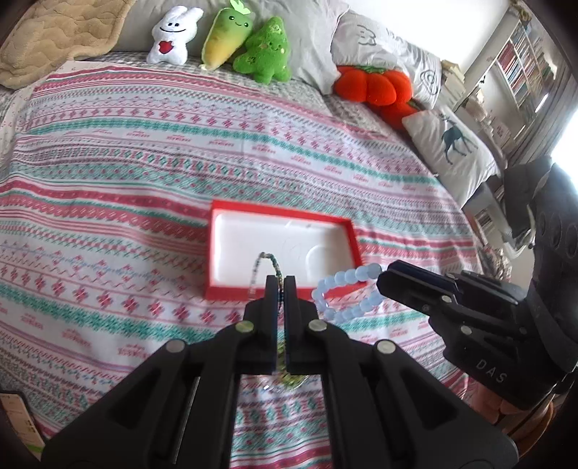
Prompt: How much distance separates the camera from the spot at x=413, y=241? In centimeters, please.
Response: 41.9 cm

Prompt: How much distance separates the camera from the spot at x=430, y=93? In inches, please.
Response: 30.5 in

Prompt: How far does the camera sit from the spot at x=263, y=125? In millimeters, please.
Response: 370 mm

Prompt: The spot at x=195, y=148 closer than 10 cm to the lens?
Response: No

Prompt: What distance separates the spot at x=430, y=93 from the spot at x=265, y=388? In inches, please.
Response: 50.6 in

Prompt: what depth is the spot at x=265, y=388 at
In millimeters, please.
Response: 189 mm

